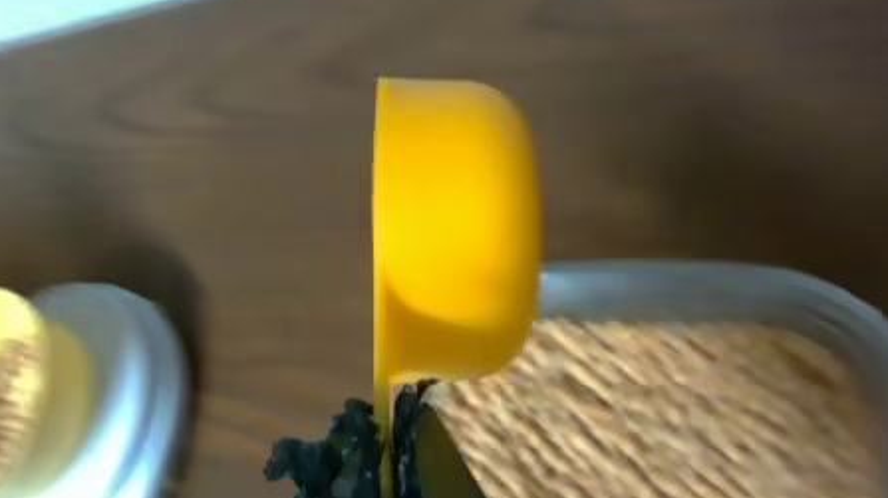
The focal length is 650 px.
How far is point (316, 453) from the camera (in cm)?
8.3
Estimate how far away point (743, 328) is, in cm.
21.8
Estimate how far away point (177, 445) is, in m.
0.344
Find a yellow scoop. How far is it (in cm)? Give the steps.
Location: (455, 163)
Edge pixels: (456, 82), (456, 377)
Apparent size = 377 - 82 = 295 px
Actual size ~ 5.3 cm
Depth = focal length * actual size / apparent size = 650 * 5.3 / 295 = 11.7 cm
